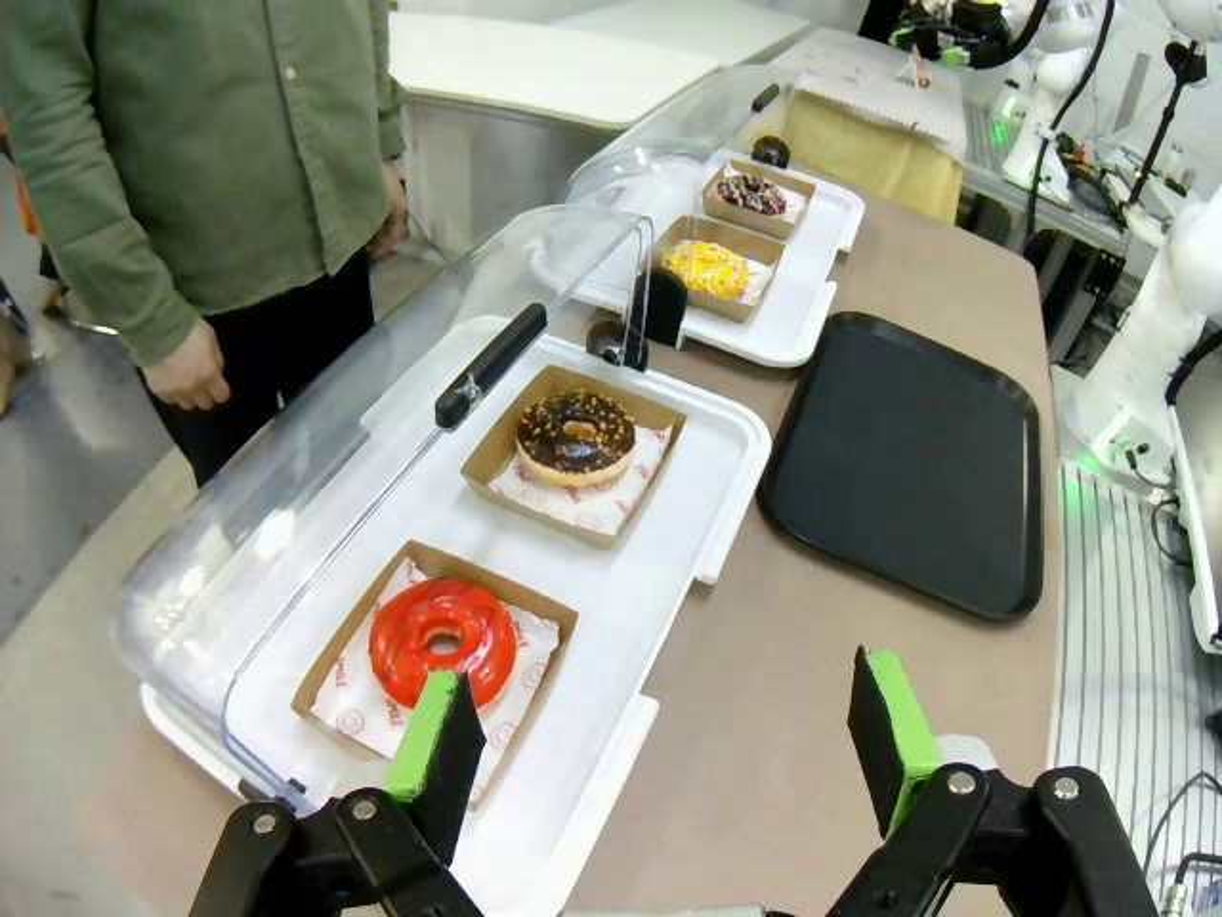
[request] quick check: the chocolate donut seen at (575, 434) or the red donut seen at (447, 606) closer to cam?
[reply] red donut
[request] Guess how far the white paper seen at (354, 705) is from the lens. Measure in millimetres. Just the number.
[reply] 400
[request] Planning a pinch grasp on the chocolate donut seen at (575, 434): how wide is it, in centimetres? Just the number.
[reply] 9.3
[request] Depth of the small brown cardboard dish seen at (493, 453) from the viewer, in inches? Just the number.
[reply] 20.6
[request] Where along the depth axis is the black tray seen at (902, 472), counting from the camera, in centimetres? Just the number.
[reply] 58.9
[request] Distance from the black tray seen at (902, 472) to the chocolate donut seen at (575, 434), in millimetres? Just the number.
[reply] 296
